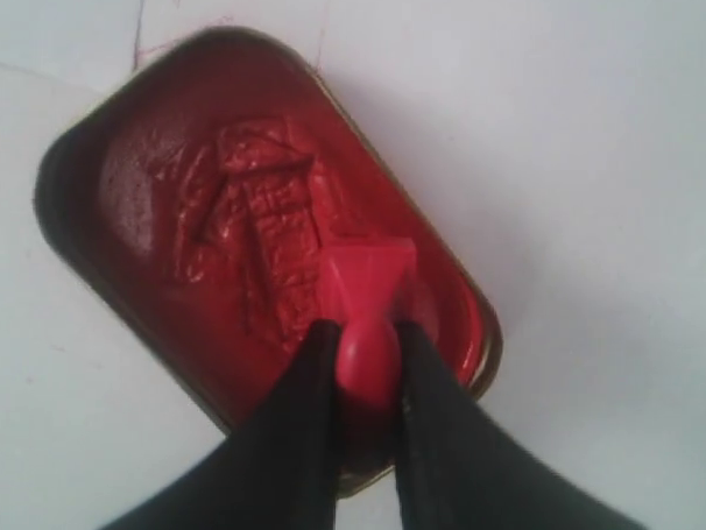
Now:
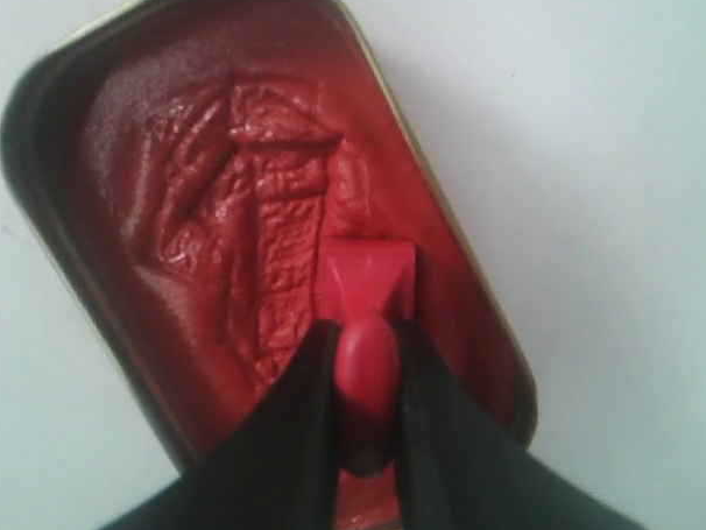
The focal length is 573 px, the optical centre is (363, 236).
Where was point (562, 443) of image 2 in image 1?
[545, 440]
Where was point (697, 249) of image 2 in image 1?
[625, 262]
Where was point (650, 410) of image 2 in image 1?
[611, 399]
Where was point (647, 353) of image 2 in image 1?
[600, 353]
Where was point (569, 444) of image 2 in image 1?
[551, 439]
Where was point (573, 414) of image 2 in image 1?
[550, 414]
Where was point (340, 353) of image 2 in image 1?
moved
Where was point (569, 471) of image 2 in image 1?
[554, 461]
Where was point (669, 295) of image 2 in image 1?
[610, 303]
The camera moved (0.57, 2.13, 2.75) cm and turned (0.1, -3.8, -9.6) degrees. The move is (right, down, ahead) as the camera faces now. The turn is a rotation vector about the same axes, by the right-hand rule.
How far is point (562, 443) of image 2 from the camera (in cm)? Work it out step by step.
Same point in image 1: (545, 440)
Lens distortion: small
Without the rotation = (545, 440) rotated by (-0.1, 3.8, 9.6) degrees = (550, 477)
Disparity in y = 477 - 443 = 34 px
Pixels from centre = 477 - 236 = 241 px
Depth = (focal length * move down - pixels from centre * move ahead) / disparity = (573 * 2.13 - 241 * 2.75) / 34 = (1220.49 - 662.75) / 34 = 557.74 / 34 = 16.4 cm
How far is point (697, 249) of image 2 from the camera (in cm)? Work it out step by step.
Same point in image 1: (625, 262)
Lens distortion: small
Without the rotation = (625, 262) rotated by (-0.1, 3.8, 9.6) degrees = (664, 312)
Disparity in y = 312 - 249 = 63 px
Pixels from centre = 312 - 236 = 76 px
Depth = (focal length * move down - pixels from centre * move ahead) / disparity = (573 * 2.13 - 76 * 2.75) / 63 = (1220.49 - 209) / 63 = 1011.49 / 63 = 16.1 cm
